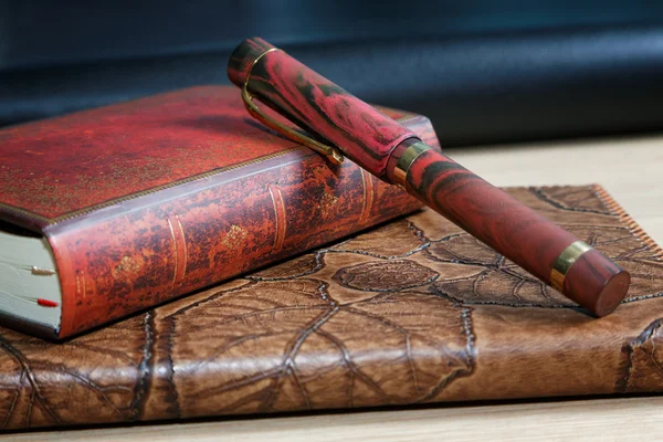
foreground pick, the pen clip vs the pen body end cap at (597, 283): pen body end cap
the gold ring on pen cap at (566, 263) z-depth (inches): 14
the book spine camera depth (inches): 16
